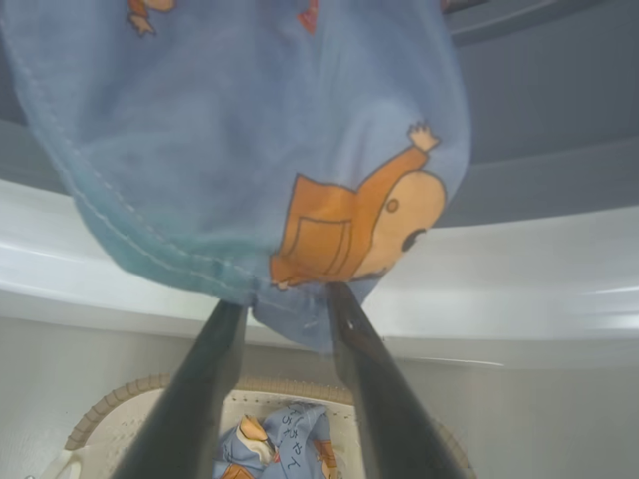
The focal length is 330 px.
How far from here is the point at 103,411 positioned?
202mm

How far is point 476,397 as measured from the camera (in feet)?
1.226

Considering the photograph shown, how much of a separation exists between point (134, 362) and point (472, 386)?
372 millimetres

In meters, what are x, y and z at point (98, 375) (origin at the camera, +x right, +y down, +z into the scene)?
(-0.230, 0.143, 0.320)

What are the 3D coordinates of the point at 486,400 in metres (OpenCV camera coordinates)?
(0.187, 0.181, 0.374)

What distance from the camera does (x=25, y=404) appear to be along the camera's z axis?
0.984 feet

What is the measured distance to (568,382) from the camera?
39.4cm

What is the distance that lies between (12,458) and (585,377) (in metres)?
0.627

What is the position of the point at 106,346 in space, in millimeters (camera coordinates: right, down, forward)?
(-228, 115, 330)

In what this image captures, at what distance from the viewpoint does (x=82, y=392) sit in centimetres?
31.3

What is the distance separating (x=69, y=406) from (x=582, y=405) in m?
0.564

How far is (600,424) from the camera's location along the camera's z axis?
382 millimetres

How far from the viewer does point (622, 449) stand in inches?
14.80

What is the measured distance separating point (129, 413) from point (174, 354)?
11.3 centimetres

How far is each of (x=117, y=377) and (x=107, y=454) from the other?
0.115 m

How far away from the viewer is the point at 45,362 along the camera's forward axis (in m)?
0.316

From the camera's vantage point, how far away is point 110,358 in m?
0.326
